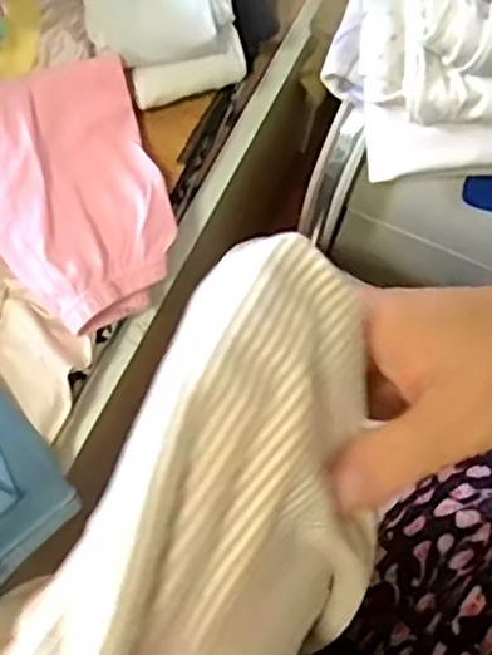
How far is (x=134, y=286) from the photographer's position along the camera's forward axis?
2.214 feet

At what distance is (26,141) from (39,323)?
0.146m

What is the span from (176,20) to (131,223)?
17.7cm

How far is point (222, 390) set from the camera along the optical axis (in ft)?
0.683

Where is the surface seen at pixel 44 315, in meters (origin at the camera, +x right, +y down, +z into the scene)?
(-0.168, -0.010, 0.661)

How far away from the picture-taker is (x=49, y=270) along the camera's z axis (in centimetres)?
62.5

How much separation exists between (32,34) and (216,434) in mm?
577

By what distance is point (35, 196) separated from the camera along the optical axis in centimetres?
63.2

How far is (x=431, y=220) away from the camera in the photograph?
0.726 metres

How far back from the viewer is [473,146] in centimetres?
62.7

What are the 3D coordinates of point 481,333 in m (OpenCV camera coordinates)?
(0.076, 0.002, 0.271)

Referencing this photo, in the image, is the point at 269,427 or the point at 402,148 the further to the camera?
the point at 402,148

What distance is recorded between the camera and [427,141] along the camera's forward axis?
627 mm

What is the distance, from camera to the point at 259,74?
823mm

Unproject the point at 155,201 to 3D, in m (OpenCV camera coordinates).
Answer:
(-0.078, -0.107, 0.680)

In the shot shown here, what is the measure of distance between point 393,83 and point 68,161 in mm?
262

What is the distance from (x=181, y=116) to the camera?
0.728 metres

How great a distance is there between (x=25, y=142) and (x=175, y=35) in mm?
160

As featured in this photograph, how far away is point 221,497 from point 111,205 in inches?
19.38
